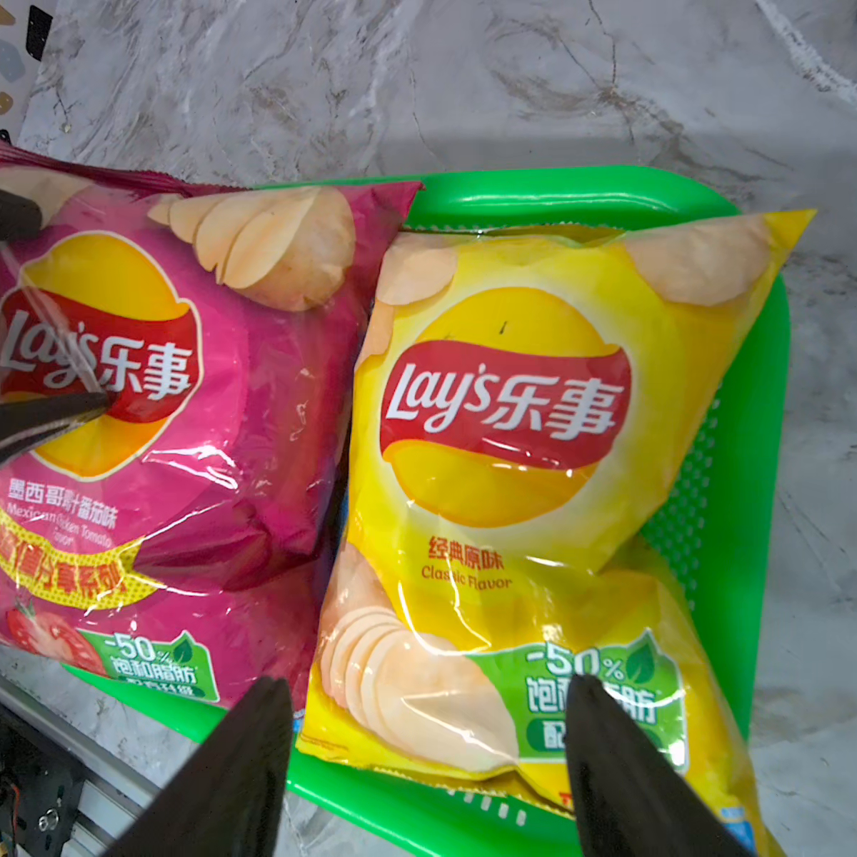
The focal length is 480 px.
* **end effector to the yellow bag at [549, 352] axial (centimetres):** 8
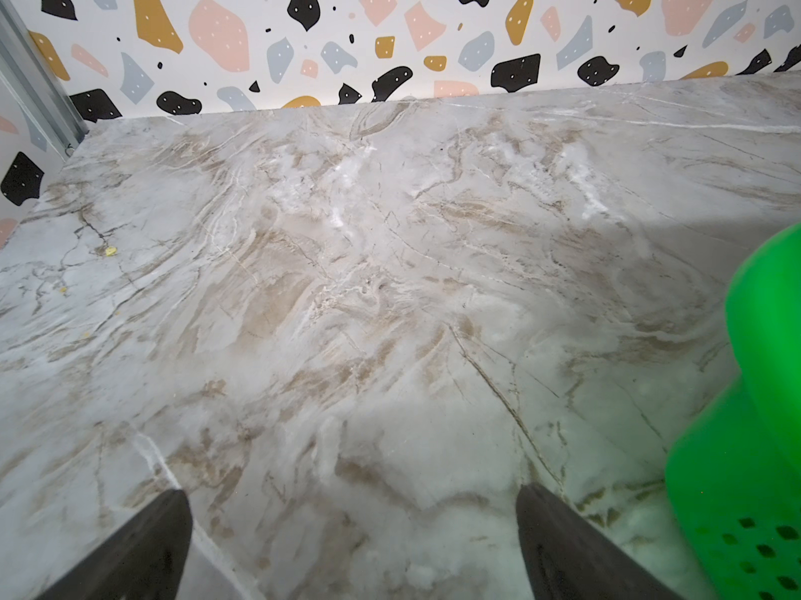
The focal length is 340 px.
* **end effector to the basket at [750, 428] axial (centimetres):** 1
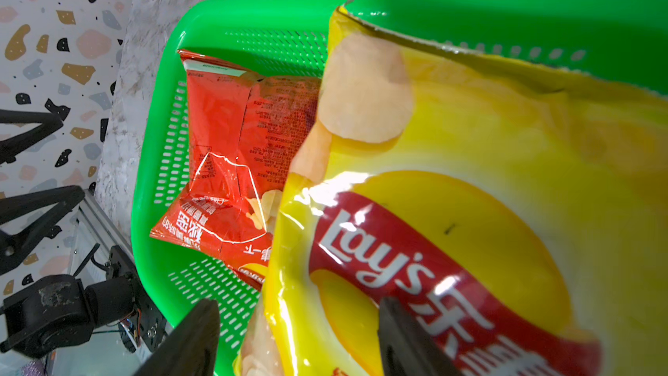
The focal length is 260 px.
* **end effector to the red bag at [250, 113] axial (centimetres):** 15
